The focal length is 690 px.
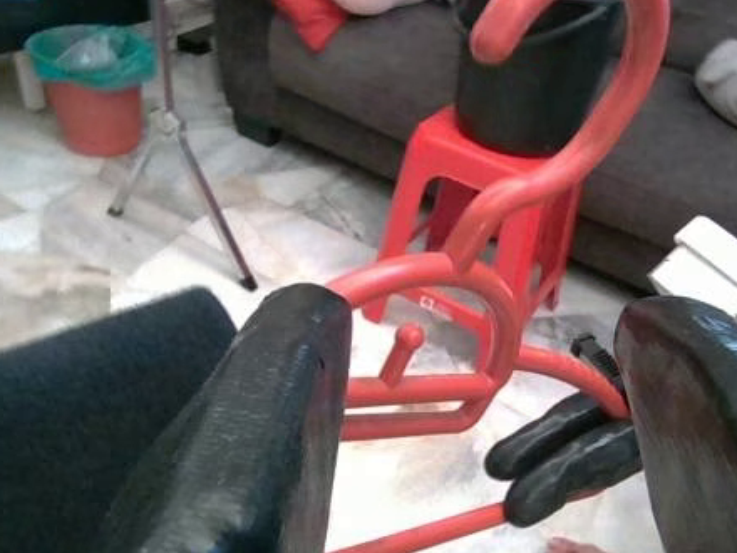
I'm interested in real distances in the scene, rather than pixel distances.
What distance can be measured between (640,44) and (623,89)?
11 mm

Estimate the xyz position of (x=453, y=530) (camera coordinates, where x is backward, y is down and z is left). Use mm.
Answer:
(-280, 106, -36)

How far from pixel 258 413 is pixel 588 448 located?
0.247m

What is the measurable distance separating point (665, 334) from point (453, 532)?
22.2cm

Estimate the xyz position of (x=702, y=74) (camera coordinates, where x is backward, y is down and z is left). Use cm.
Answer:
(-133.3, -42.0, -69.3)

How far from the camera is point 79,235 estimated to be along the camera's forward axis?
1.526 m

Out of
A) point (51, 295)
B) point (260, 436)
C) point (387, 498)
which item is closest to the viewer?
point (260, 436)

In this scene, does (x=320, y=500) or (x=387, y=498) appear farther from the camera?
(x=387, y=498)

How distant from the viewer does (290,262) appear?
60.46 inches

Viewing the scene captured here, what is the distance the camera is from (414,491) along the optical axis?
110.5 cm

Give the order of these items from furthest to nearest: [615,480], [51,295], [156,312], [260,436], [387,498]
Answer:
[51,295], [387,498], [615,480], [156,312], [260,436]

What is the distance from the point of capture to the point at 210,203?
1392 millimetres

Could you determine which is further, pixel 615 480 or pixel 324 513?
pixel 615 480

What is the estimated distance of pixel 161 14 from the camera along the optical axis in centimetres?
123.7

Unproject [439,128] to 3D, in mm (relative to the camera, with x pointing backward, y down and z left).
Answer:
(-1190, -262, -127)

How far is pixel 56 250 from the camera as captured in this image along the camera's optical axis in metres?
1.479

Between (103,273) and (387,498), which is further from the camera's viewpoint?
(103,273)

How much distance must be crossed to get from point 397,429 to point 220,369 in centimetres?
15.6

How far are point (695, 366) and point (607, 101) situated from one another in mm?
97

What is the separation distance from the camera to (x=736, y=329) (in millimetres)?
78

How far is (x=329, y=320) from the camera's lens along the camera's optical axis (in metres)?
0.088

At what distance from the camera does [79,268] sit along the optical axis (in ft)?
4.727
